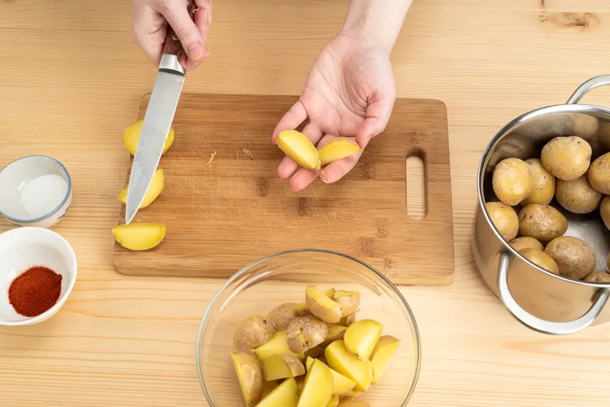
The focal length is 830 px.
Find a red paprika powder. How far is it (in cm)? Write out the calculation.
Pixel: (35, 290)
Edges: (13, 307), (60, 274)
Span in the image = sqrt((60 - 13)^2 + (307 - 274)^2) = 57 px
Physical span: about 5.9 cm
Distance = focal length * physical span / span in the image = 830 * 5.9 / 57 = 85.9 cm
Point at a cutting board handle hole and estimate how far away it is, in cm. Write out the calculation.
Pixel: (416, 187)
Edges: (415, 152), (416, 220)
Span in the image = sqrt((416 - 415)^2 + (220 - 152)^2) = 68 px
Physical span: about 7.6 cm
Distance = focal length * physical span / span in the image = 830 * 7.6 / 68 = 92.8 cm
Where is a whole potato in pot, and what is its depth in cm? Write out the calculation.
Pixel: (512, 181)
Edges: (511, 205), (512, 158)
Span in the image = sqrt((512 - 511)^2 + (205 - 158)^2) = 47 px
Physical span: about 4.6 cm
Distance = focal length * physical span / span in the image = 830 * 4.6 / 47 = 81.2 cm
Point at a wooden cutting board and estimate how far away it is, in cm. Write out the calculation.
Pixel: (282, 215)
Edges: (124, 206), (451, 198)
Span in the image = sqrt((451 - 124)^2 + (206 - 198)^2) = 327 px
Physical span: about 35.8 cm
Distance = focal length * physical span / span in the image = 830 * 35.8 / 327 = 90.9 cm
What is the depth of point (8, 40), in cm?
105.2
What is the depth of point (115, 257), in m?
0.880
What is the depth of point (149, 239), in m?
0.874
